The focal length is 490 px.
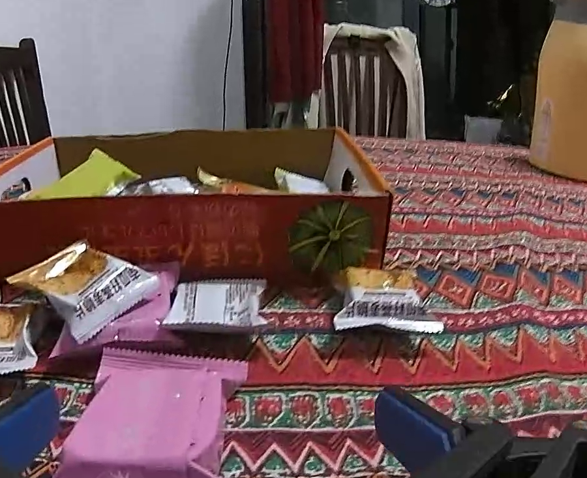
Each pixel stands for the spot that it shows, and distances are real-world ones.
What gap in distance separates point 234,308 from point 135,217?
0.290 feet

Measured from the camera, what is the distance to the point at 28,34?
3.890 ft

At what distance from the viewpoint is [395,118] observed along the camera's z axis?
1754 millimetres

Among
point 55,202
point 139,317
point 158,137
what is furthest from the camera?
point 158,137

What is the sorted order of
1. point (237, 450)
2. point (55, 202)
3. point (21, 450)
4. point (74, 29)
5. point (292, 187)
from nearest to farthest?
point (21, 450) → point (237, 450) → point (55, 202) → point (292, 187) → point (74, 29)

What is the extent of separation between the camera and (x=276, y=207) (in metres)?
0.307

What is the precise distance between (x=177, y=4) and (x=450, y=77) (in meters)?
2.265

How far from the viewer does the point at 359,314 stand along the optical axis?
0.884ft

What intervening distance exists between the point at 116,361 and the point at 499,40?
392.1 centimetres

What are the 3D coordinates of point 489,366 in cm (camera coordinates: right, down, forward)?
(11.5, 7.0, 25.8)

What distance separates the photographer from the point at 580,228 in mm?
475

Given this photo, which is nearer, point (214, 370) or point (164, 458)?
point (164, 458)

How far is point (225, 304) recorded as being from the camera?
0.288m

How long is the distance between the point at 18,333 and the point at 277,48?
152.5cm

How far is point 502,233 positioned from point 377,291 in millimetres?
229

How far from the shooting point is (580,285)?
355 millimetres

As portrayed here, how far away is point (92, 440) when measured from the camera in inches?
6.66

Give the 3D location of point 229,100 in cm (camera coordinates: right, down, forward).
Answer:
(-26.0, -59.7, 201.4)

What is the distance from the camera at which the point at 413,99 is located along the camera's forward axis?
1.705 meters

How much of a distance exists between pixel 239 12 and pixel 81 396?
1956 millimetres

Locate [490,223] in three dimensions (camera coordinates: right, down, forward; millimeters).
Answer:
(202, -19, 468)

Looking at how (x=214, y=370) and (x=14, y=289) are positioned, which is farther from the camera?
(x=14, y=289)

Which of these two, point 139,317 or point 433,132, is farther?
point 433,132
